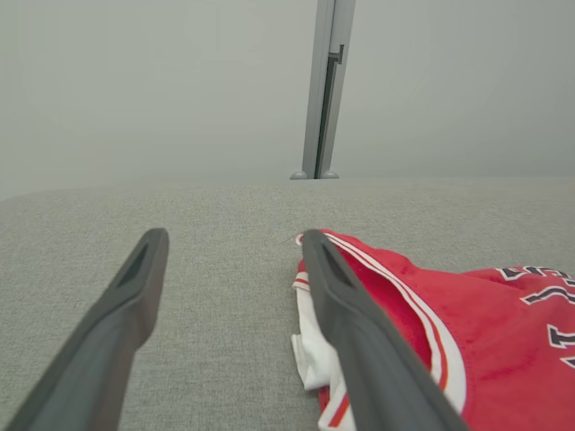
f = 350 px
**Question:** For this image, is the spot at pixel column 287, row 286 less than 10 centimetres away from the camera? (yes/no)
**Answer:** No

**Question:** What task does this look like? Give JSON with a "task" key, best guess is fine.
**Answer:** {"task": "handling a piece of clothing, possibly to pick it up or fold it"}

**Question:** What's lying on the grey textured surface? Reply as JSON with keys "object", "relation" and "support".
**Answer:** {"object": "red and white jersey", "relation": "on", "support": "grey textured surface"}

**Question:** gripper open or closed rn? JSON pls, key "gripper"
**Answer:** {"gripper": "open"}

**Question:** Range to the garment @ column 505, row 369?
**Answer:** Around 19.8 centimetres

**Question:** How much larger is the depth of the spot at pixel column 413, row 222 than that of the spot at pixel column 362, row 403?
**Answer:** Around 31.7 centimetres

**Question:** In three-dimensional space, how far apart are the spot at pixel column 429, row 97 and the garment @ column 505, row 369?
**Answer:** Around 66.9 centimetres

